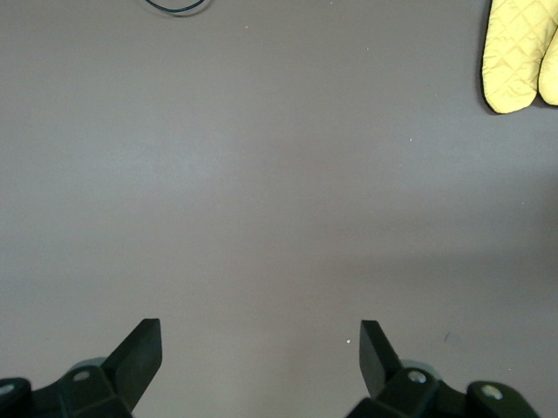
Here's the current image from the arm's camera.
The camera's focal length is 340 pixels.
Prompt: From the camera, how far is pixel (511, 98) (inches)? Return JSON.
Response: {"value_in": 23}

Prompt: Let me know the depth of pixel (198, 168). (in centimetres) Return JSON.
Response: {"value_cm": 62}

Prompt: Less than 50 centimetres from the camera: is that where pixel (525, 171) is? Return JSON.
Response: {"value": false}

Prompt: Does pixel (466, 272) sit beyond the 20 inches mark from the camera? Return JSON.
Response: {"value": true}

